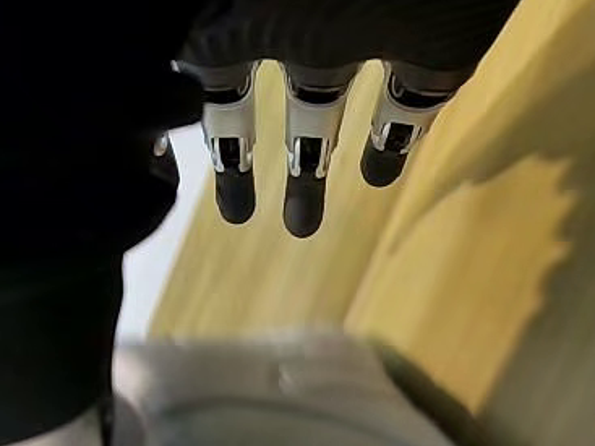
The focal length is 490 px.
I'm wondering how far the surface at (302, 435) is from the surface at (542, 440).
0.064 meters

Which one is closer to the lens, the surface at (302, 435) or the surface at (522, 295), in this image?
the surface at (302, 435)

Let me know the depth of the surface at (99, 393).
0.061 meters

